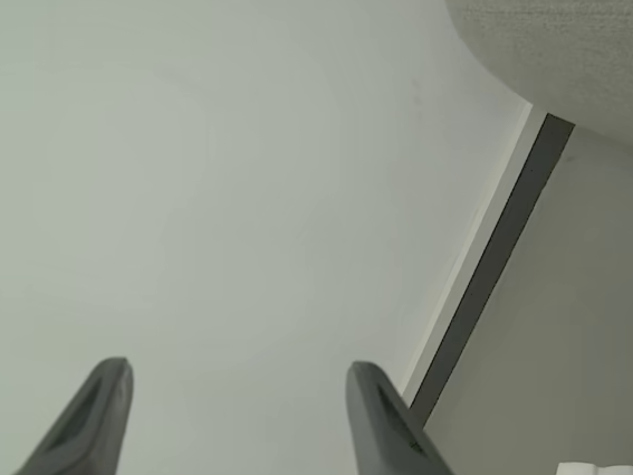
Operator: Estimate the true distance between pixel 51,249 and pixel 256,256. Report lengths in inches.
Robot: Approx. 9.5 inches.
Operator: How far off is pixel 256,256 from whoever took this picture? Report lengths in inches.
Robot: Approx. 26.8 inches.
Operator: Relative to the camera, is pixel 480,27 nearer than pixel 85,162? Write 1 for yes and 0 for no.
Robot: 1
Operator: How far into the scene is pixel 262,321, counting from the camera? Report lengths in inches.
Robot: Approx. 28.2 inches.
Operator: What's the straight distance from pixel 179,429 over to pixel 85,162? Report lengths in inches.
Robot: Approx. 15.5 inches.
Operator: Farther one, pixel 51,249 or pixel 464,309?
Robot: Pixel 464,309.
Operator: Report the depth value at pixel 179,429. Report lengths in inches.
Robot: Approx. 29.4 inches.
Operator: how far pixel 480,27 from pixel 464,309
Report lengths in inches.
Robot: Approx. 18.6 inches.
